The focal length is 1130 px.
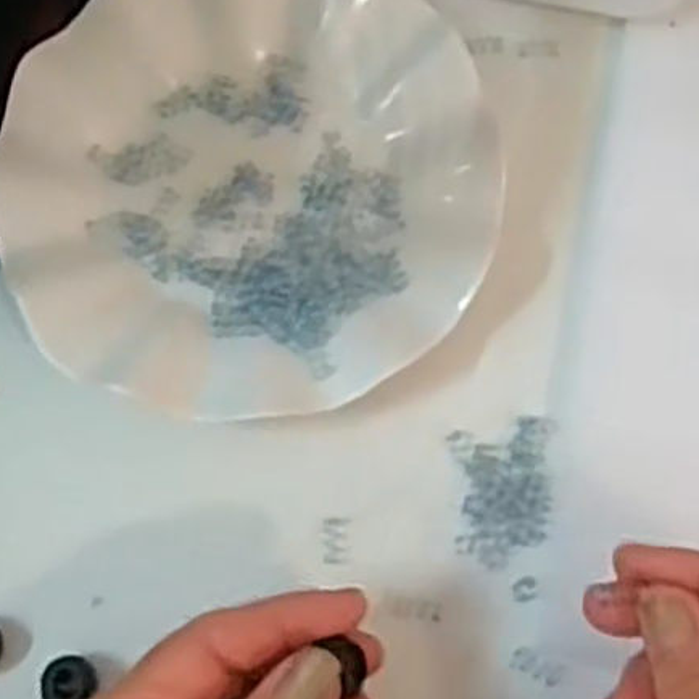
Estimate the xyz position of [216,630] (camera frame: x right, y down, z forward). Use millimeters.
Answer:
(-39, 81, 333)

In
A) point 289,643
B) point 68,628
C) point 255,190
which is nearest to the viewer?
point 289,643

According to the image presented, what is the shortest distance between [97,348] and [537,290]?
0.532ft

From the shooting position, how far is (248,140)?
43.0 centimetres

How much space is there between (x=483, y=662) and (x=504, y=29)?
245 millimetres

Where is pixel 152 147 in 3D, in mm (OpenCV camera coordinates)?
(-76, -78, 427)

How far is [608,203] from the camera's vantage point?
431 millimetres

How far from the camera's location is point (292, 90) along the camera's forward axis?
17.09 inches

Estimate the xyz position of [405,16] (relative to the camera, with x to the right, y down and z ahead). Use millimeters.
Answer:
(22, -130, 432)

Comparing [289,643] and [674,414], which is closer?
[289,643]

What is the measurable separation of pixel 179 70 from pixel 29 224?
0.087 m

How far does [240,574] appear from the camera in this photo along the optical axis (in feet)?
1.272

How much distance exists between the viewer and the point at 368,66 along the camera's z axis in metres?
0.432

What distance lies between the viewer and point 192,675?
1.081 ft

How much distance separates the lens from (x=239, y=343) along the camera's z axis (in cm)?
39.8

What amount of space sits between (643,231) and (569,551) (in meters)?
0.124

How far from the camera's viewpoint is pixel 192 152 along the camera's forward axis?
0.428 m

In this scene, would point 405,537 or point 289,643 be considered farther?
point 405,537

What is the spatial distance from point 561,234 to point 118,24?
0.189 metres

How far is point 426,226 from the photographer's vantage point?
414 mm

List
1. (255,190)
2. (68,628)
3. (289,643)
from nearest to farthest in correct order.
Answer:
1. (289,643)
2. (68,628)
3. (255,190)

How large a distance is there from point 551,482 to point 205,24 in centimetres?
21.9

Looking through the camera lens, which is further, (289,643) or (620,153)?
(620,153)
